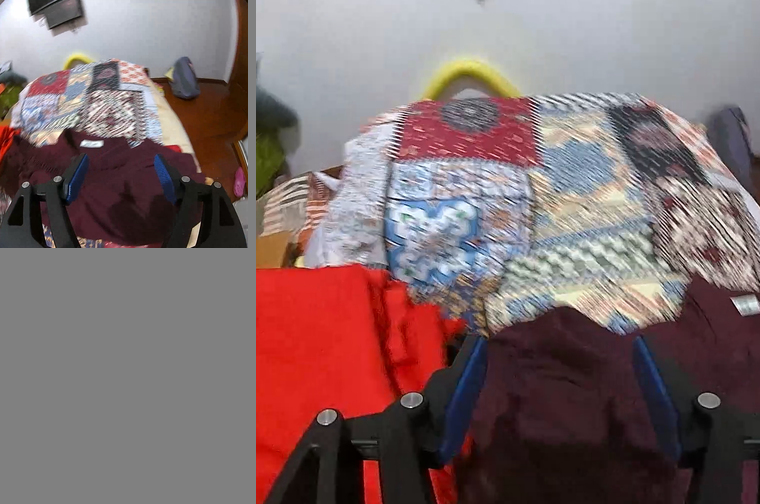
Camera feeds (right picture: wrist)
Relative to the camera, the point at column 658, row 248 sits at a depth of 14 in.
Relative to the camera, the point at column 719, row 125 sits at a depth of 43 in.
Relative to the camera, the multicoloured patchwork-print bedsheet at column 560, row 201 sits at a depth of 18 in.
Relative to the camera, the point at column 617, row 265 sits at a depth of 14 in.
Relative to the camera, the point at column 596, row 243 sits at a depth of 15 in.
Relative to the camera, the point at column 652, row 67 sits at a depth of 41 in.
